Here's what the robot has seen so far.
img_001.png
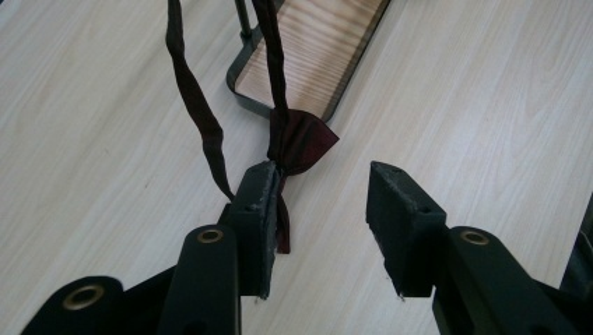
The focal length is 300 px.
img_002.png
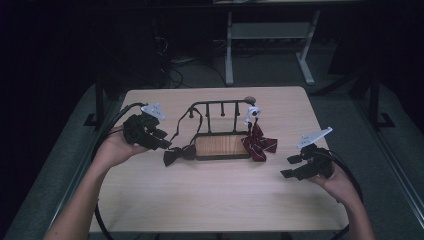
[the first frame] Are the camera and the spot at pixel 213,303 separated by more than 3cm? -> yes
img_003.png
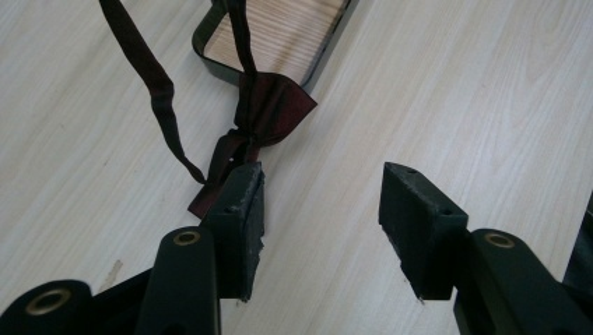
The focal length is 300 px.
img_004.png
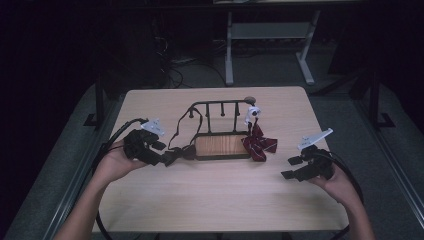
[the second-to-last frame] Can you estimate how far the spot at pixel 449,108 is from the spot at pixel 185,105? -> approximately 21.6cm
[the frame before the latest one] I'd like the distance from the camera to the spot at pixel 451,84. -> approximately 24.8cm
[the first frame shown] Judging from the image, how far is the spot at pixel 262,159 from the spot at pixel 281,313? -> approximately 12.9cm
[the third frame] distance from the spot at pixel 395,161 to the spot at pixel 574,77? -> approximately 16.6cm
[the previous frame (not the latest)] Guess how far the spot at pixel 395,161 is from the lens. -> approximately 23.5cm
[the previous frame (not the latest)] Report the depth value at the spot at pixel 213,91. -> approximately 25.2cm
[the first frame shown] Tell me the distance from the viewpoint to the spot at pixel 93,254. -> approximately 25.8cm
